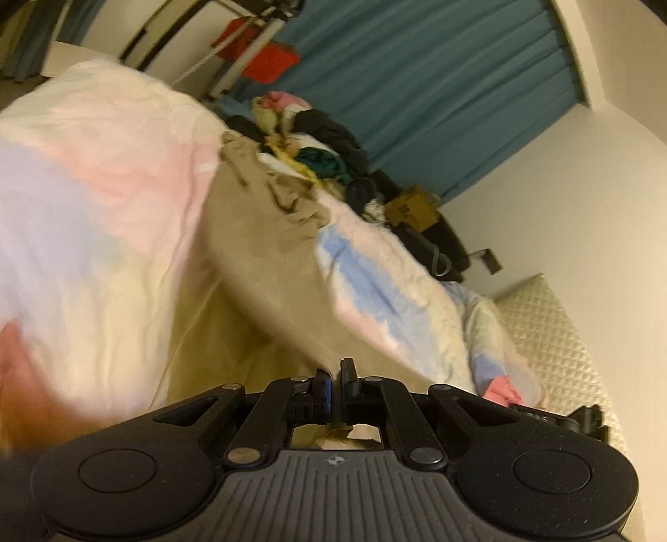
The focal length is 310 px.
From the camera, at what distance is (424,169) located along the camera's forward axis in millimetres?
1948

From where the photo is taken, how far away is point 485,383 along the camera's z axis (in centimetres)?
106.0

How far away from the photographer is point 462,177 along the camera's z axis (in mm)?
2014

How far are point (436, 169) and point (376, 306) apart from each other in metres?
1.611

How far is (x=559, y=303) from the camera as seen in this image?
1471 mm

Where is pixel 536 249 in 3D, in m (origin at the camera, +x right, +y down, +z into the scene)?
(1.292, -0.274, 1.683)

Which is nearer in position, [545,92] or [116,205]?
[116,205]

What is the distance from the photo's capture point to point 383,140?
175.9 centimetres

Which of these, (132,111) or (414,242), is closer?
(132,111)

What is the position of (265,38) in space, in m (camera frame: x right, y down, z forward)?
(-0.285, -1.008, 0.899)

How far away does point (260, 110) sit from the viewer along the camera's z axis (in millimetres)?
1339

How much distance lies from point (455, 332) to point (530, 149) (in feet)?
5.569

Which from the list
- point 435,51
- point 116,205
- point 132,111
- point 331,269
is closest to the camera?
point 116,205

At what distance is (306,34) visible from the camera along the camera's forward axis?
4.112 feet

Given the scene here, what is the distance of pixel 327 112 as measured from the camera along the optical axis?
5.214 ft

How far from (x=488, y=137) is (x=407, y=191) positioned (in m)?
0.735

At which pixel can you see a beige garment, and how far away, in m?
[266, 267], 0.431 m

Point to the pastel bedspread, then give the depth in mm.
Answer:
[105, 188], 294 mm

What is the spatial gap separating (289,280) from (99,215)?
0.284m
